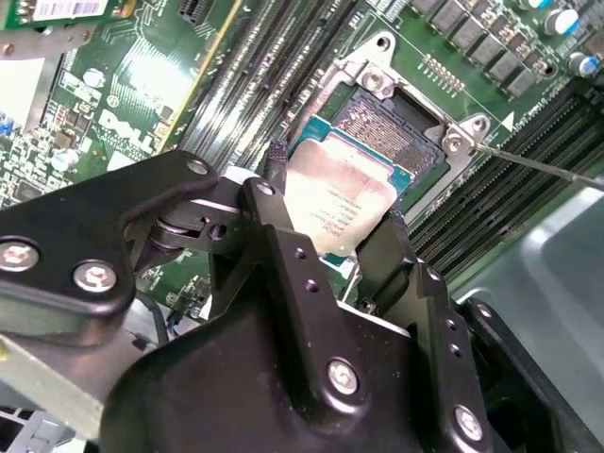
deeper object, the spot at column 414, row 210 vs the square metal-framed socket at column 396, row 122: spot at column 414, row 210
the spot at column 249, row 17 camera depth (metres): 0.145
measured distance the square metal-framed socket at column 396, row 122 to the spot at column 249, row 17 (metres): 0.073
